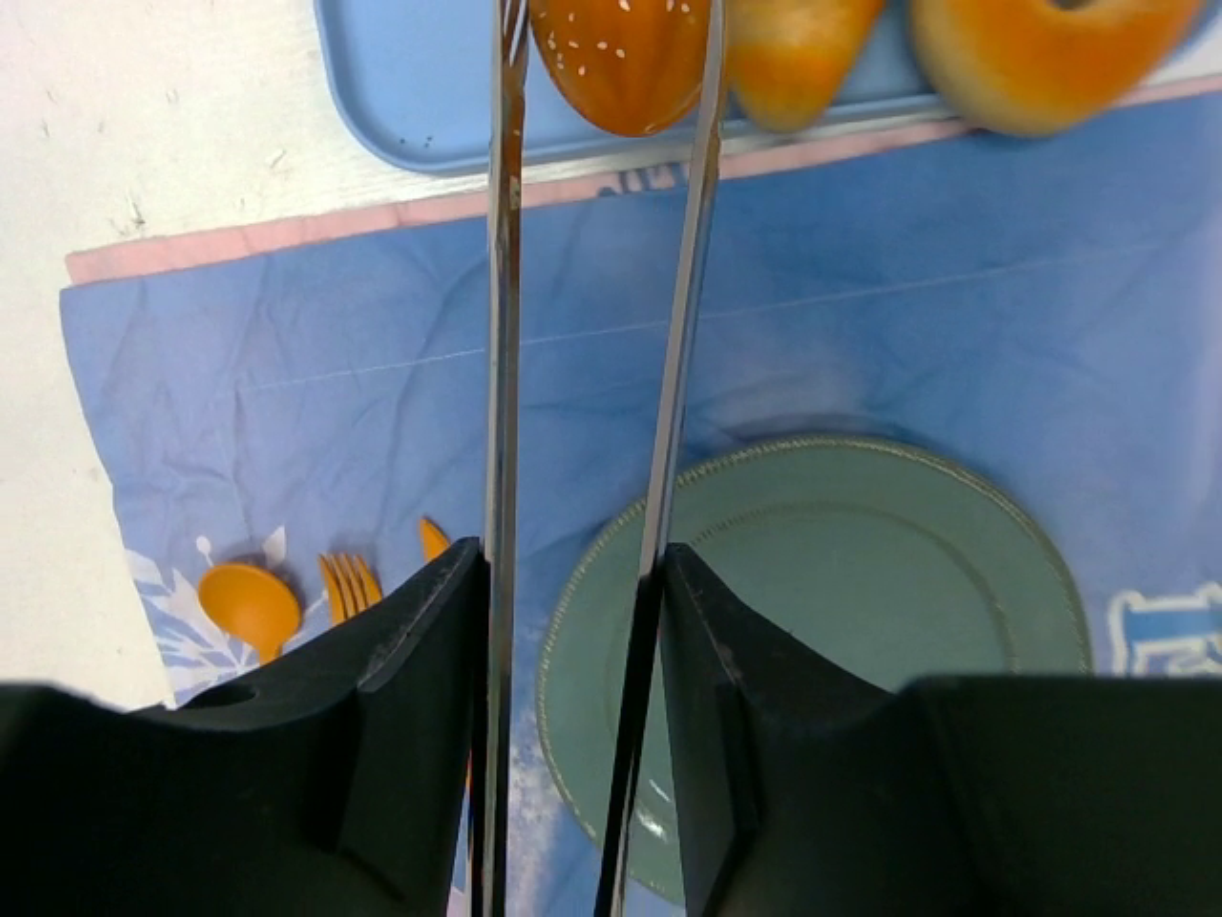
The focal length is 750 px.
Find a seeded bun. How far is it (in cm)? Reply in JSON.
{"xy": [621, 58], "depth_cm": 18.7}
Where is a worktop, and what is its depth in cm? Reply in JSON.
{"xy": [113, 117], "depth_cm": 27.1}
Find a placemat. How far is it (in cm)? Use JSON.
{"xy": [287, 383], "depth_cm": 29.1}
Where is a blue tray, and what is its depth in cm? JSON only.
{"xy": [401, 96], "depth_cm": 26.5}
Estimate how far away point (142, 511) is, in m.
0.30
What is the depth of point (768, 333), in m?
0.28
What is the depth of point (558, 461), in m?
0.29
